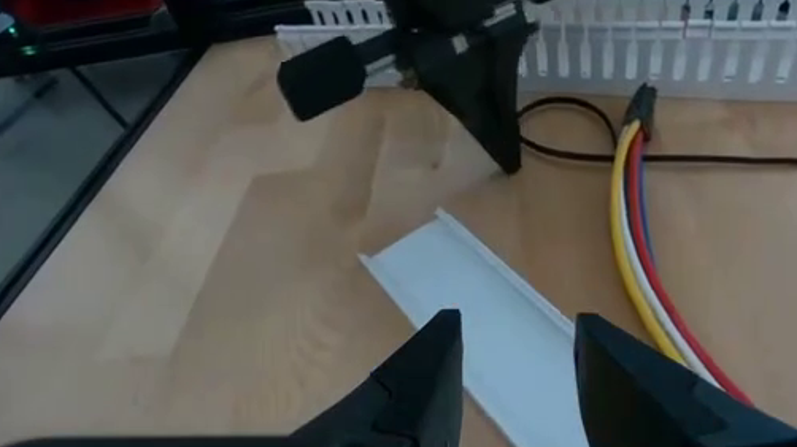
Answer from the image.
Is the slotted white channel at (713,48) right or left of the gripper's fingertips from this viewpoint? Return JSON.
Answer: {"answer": "right"}
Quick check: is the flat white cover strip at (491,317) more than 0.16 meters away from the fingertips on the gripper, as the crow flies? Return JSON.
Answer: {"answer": false}
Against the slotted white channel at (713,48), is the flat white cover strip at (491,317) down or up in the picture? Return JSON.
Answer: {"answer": "down"}
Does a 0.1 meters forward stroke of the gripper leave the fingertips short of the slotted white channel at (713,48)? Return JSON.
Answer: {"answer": true}
